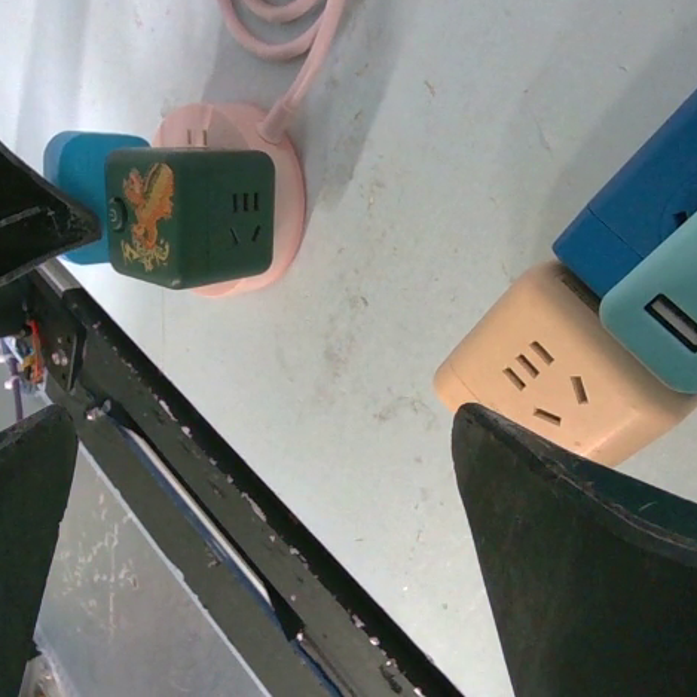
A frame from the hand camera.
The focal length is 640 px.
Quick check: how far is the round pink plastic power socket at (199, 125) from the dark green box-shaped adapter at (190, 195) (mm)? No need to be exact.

about 85mm

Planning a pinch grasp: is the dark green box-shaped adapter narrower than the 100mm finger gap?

yes

